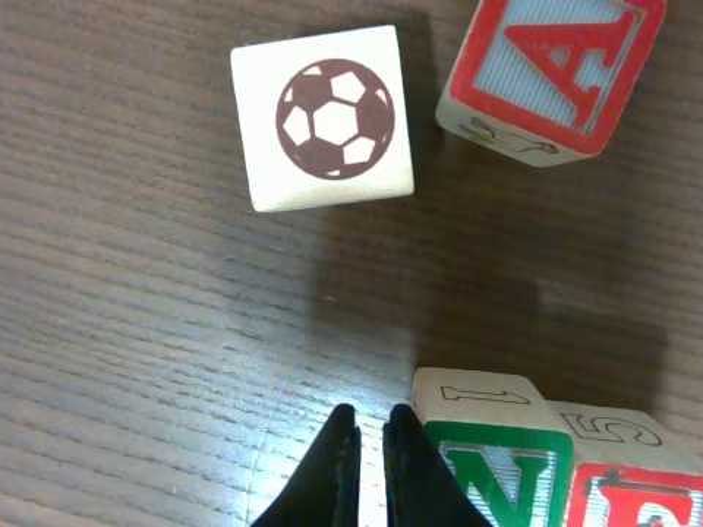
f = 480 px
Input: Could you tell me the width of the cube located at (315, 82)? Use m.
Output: 0.029
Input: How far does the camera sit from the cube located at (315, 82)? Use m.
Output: 0.084
